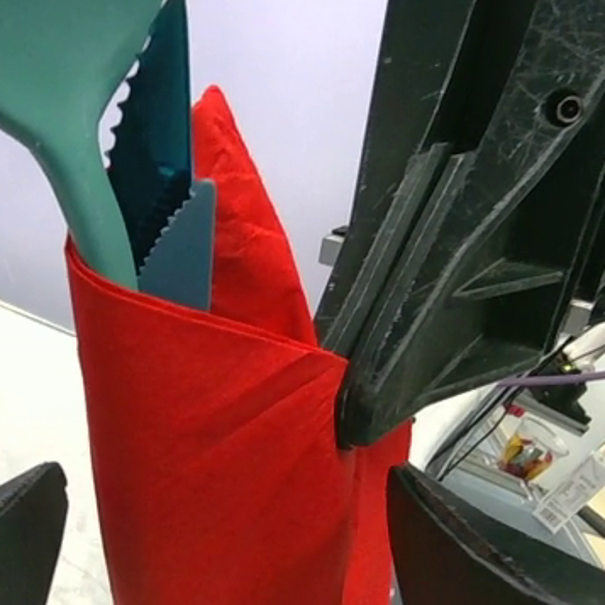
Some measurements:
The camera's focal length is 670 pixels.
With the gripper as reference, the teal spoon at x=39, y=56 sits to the left.
